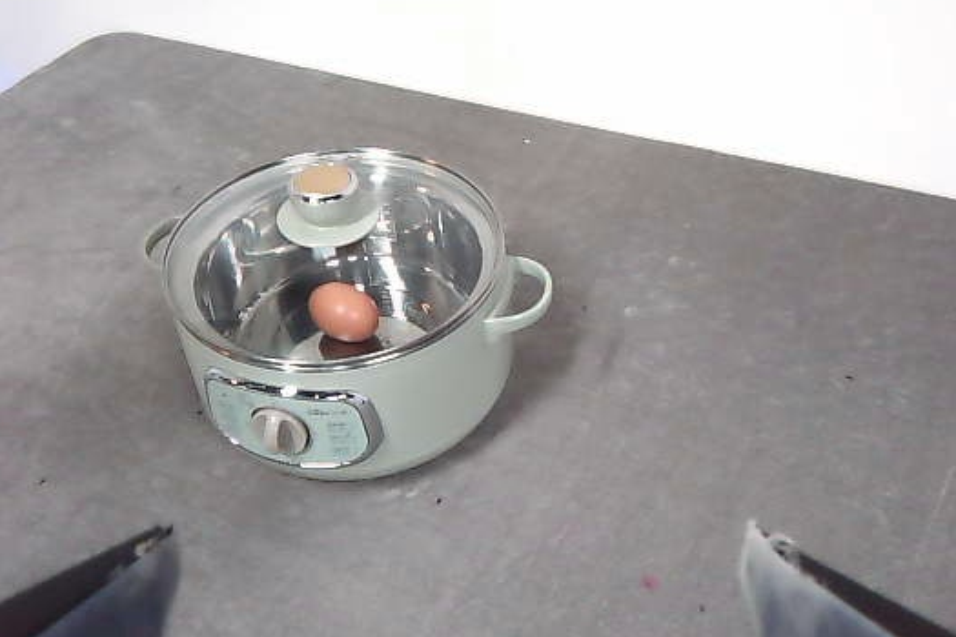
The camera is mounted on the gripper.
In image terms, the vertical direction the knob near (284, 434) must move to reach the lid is up.
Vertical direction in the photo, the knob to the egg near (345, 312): up.
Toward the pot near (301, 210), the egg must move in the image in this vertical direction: up.
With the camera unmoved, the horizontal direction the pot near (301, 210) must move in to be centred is right.
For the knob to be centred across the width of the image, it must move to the right.
